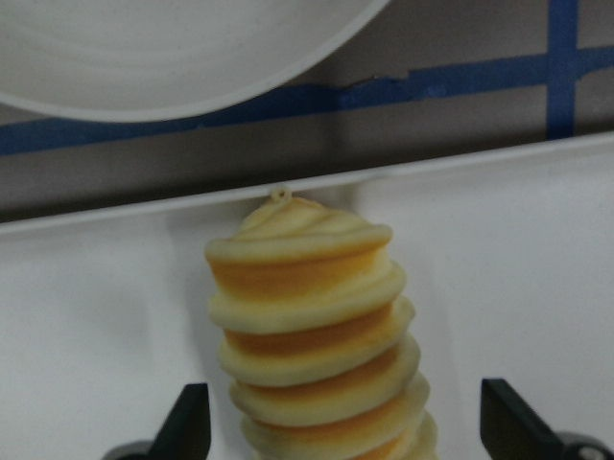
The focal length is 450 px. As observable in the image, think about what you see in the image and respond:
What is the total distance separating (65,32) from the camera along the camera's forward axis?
0.434 ft

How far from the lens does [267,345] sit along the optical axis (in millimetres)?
127

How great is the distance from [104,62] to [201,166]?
0.140 ft

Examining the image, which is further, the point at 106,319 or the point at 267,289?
the point at 106,319

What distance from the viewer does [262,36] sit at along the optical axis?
0.13 meters

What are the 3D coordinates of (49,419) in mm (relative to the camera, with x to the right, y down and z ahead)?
(-107, 78, 183)

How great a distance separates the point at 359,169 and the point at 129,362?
4.60 inches

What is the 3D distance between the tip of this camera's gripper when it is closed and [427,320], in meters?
0.04

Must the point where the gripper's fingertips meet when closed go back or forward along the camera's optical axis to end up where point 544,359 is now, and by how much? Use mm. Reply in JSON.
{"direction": "forward", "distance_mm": 20}

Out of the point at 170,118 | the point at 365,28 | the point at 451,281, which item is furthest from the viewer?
the point at 451,281

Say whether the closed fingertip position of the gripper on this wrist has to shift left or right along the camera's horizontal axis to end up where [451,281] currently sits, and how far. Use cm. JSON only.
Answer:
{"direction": "right", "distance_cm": 4.2}

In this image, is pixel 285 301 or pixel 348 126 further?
pixel 348 126

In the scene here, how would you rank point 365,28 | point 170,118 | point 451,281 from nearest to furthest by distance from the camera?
point 170,118 → point 365,28 → point 451,281

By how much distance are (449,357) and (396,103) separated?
102 mm

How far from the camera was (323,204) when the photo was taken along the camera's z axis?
0.514 ft

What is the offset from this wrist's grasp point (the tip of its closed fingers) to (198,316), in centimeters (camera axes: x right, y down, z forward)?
(-5.4, -2.5, 1.0)

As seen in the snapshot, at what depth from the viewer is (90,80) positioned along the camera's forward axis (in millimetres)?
129

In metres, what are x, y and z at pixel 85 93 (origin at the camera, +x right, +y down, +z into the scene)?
(-0.063, -0.039, 0.125)

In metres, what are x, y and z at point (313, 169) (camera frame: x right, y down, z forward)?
(0.001, -0.021, 0.156)

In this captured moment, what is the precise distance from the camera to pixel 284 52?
0.12 metres

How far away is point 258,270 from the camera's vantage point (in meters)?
0.12

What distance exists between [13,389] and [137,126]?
119 mm

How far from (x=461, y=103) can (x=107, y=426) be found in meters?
0.19

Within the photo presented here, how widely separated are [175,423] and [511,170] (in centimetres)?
13.4

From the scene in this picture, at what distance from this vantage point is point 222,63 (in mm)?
131

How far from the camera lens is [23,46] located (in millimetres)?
129
